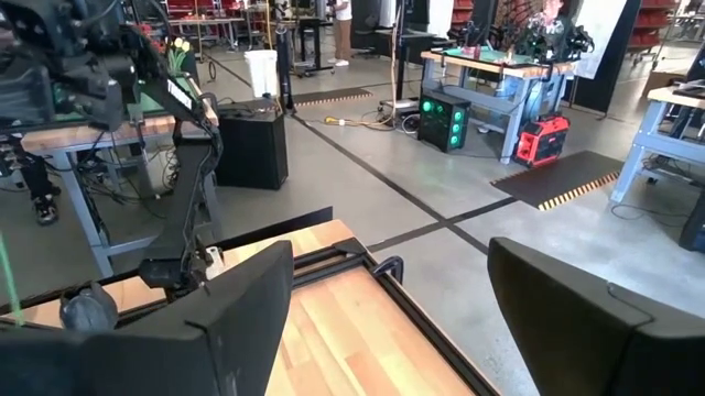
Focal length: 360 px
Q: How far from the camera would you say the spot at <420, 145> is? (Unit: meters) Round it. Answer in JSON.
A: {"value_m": 3.78}
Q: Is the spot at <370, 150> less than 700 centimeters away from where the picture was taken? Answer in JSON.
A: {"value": true}
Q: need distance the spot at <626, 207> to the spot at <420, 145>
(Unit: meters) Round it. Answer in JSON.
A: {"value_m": 1.85}
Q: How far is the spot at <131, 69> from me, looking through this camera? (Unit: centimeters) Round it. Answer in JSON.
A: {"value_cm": 44}
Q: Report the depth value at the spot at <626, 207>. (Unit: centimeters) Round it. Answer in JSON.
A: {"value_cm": 266}
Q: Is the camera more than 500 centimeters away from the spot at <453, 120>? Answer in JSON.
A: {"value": false}
